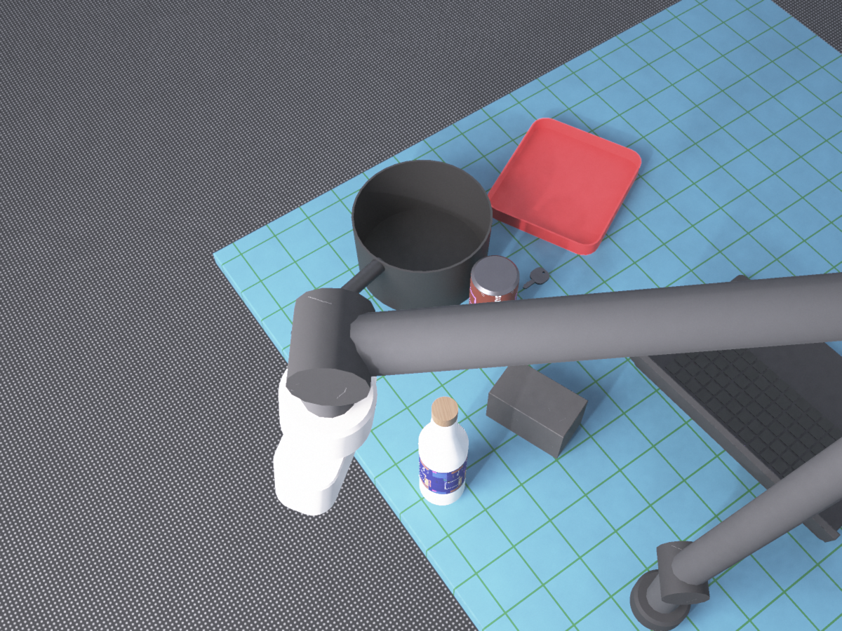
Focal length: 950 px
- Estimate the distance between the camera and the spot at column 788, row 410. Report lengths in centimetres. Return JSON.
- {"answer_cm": 129}
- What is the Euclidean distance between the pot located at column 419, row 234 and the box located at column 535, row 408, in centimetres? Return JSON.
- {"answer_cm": 37}
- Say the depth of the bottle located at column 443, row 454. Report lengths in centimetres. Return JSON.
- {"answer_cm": 111}
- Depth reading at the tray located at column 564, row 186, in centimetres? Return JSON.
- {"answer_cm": 150}
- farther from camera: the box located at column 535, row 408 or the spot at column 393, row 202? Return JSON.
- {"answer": "spot at column 393, row 202"}
